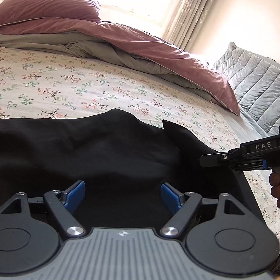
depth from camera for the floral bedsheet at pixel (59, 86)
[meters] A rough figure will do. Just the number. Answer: 0.35
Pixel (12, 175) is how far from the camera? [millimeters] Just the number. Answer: 130
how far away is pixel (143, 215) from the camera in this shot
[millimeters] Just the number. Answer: 187
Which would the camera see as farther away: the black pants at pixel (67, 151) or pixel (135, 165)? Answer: pixel (135, 165)
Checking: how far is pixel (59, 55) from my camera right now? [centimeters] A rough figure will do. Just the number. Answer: 52
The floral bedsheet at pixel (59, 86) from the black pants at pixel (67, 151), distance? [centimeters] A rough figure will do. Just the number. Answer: 24
